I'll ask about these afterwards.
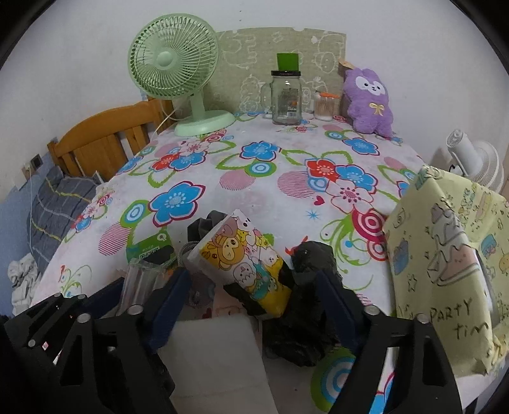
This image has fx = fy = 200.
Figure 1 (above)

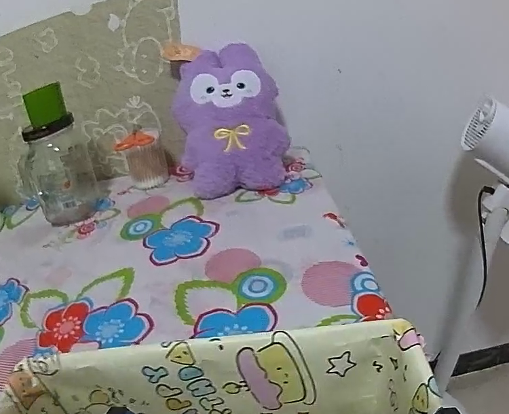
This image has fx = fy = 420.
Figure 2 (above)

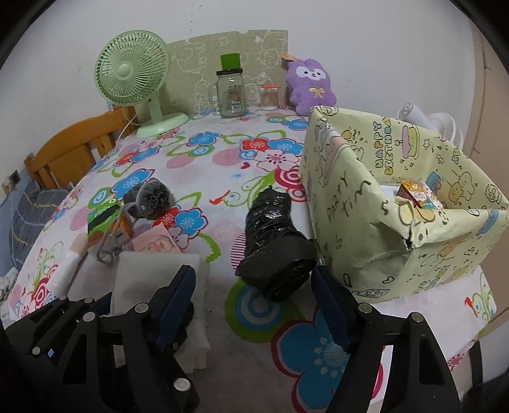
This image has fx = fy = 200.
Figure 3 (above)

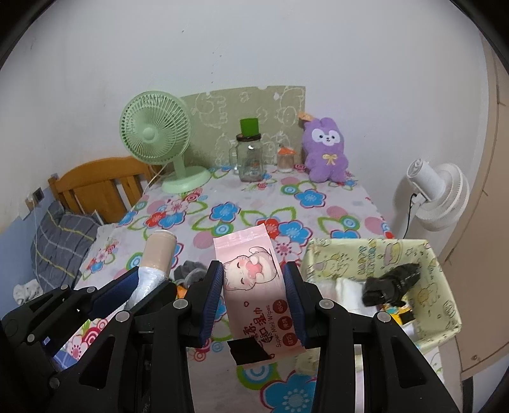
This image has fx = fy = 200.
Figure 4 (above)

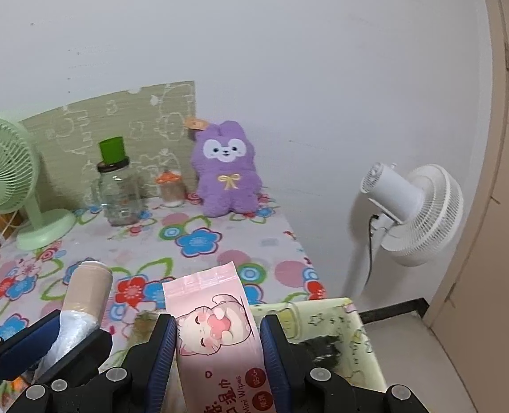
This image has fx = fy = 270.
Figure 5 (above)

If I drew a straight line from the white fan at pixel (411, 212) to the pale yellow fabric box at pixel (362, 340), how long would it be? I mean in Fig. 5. roughly 21.3 inches
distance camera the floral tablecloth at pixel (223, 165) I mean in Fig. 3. Around 11.3 inches.
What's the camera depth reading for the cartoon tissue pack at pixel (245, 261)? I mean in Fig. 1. It's roughly 4.9 inches from the lens.
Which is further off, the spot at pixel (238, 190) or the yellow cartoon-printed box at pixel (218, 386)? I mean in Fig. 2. Farther: the spot at pixel (238, 190)
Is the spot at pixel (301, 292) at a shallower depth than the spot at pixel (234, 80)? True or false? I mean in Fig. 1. True.
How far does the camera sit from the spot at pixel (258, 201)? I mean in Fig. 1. Around 9.8 inches.
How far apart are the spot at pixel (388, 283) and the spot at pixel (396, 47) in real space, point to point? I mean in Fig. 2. They're about 18.6 inches apart.
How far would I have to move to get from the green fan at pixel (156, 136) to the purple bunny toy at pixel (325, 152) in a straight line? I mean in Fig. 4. Close to 18.6 inches.
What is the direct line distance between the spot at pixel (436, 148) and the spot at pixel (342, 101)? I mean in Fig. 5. The distance is about 16.2 inches.
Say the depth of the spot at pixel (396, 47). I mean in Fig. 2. Estimated at 24.2 inches.
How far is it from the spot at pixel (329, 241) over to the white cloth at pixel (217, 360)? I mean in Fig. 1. 6.2 inches
